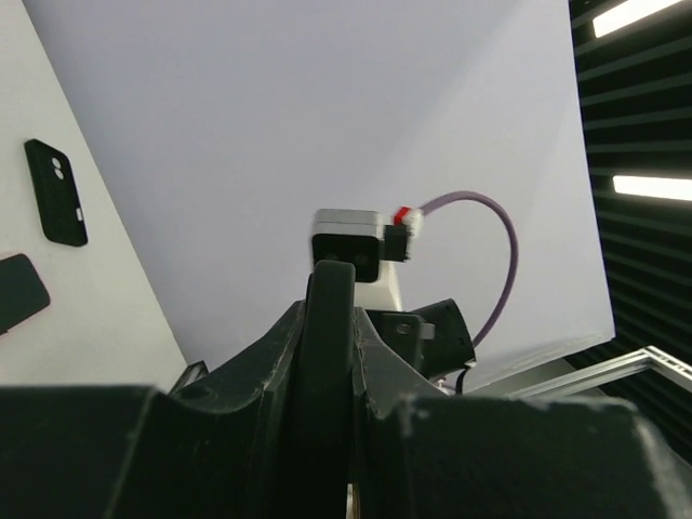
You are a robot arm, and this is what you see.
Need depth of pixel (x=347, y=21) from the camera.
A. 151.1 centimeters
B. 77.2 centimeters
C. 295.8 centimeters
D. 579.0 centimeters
B
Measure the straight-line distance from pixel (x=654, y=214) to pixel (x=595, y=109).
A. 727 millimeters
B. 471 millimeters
A
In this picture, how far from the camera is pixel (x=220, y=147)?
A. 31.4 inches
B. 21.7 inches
A
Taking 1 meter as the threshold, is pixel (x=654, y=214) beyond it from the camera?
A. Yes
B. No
A
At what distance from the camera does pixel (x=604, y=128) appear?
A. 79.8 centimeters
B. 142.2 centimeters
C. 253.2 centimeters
C
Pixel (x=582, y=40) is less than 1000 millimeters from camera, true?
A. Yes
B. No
B
